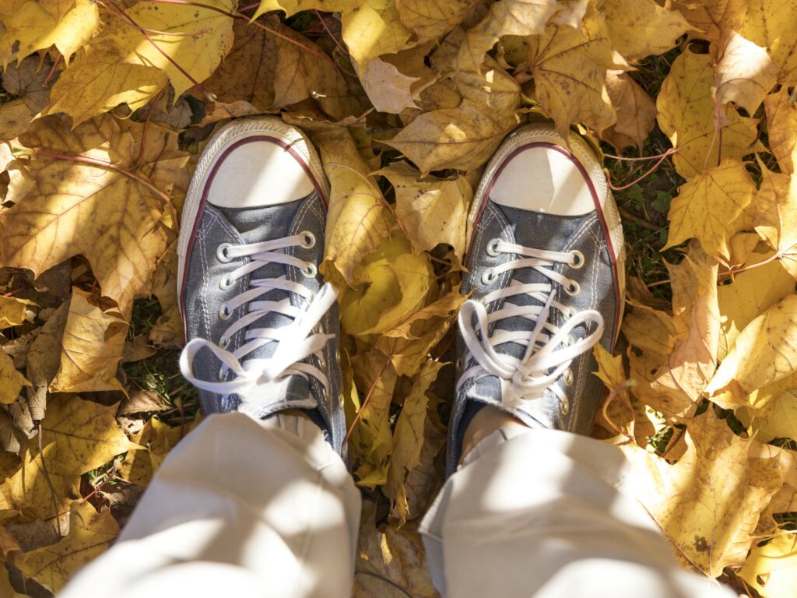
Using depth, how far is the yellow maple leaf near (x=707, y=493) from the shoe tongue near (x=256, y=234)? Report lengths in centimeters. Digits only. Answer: 33.8
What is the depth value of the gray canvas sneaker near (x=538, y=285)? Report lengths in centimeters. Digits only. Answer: 65.5
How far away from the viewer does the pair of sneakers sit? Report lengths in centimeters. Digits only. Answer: 64.5
